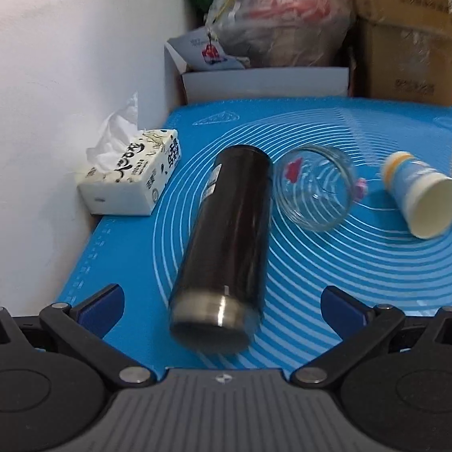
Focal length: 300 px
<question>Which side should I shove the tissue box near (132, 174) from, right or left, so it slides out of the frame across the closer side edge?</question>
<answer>right</answer>
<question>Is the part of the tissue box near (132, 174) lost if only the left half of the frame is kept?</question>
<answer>no</answer>
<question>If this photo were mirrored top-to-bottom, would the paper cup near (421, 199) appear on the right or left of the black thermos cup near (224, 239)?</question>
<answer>right</answer>
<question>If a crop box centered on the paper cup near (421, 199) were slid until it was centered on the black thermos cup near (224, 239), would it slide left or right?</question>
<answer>left</answer>
